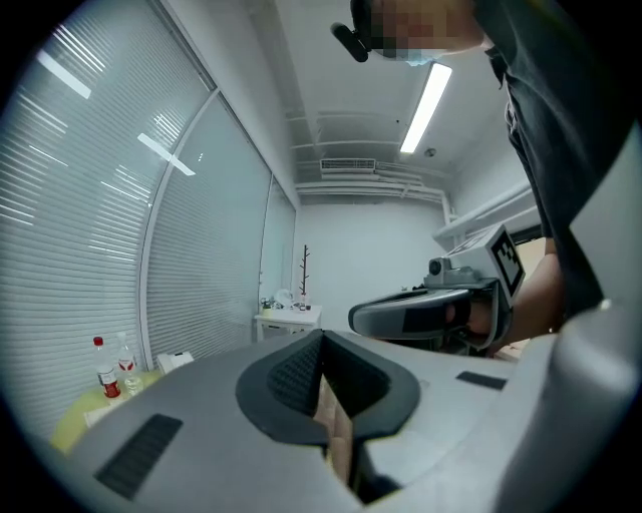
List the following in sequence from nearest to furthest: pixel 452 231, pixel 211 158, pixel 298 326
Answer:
pixel 211 158 → pixel 298 326 → pixel 452 231

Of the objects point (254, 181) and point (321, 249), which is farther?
point (321, 249)

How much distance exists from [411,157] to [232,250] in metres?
3.22

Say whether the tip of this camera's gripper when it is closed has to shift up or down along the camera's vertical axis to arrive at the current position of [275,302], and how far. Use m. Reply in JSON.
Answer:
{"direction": "down", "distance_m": 0.554}

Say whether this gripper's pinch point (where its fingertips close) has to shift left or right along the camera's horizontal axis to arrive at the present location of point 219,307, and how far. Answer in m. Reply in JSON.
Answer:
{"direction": "left", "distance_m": 0.740}

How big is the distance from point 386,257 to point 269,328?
2.36 m

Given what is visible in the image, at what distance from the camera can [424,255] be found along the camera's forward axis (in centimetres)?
270.5

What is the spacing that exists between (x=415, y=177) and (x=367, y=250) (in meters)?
1.72

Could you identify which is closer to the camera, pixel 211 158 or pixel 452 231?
pixel 211 158

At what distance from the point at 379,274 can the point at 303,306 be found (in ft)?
5.55

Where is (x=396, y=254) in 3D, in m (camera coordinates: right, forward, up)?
(1.477, 2.767, 0.001)

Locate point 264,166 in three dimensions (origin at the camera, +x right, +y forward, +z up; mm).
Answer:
(-647, 1531, 1013)

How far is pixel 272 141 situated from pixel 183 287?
1903 mm

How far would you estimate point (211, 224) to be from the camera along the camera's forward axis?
34.50 inches

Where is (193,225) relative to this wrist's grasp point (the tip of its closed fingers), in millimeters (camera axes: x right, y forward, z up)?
(-764, 622, 226)

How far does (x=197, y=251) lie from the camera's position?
0.77m

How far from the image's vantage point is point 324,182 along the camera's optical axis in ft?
8.70

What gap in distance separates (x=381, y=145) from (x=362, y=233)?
1.71 metres

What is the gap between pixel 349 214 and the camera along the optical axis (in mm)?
2987

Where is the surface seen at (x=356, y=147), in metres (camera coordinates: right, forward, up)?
(0.660, 2.420, 1.992)

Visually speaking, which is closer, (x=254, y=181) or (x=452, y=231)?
(x=254, y=181)

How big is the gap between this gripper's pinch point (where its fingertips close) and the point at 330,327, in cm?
289.9

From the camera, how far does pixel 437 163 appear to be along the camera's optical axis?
2.26m

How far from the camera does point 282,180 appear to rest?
206.2 centimetres

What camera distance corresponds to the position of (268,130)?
147.4 centimetres

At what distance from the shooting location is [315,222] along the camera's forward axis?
3.02 meters

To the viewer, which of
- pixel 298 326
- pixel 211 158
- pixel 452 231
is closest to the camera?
pixel 211 158
